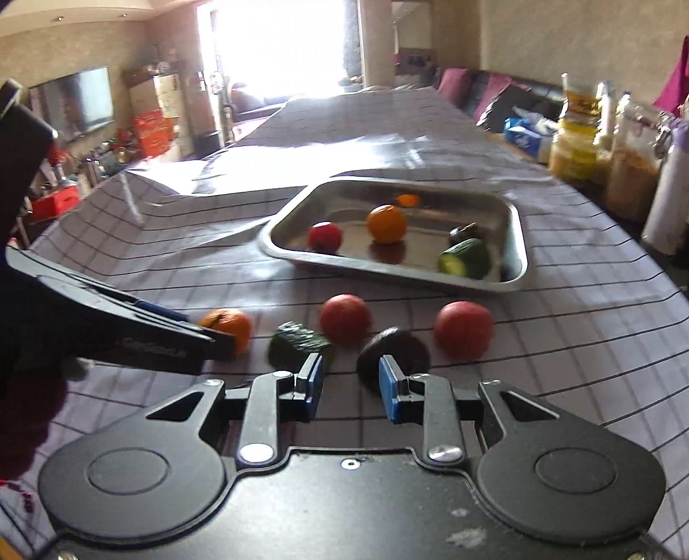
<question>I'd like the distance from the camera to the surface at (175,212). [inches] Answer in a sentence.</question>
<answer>The distance from the camera to the surface at (175,212) is 17.0 in.</answer>
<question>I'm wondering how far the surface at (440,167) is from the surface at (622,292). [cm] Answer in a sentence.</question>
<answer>A straight line from the surface at (622,292) to the surface at (440,167) would be 31.6 cm long.</answer>
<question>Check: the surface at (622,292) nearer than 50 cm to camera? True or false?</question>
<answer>True</answer>
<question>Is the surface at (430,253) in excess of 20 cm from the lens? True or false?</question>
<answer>True</answer>
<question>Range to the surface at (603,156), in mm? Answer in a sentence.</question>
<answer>The surface at (603,156) has a depth from the camera of 410 mm.</answer>
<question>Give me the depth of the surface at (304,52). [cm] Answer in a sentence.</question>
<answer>From the lens, the surface at (304,52) is about 348.4 cm away.</answer>
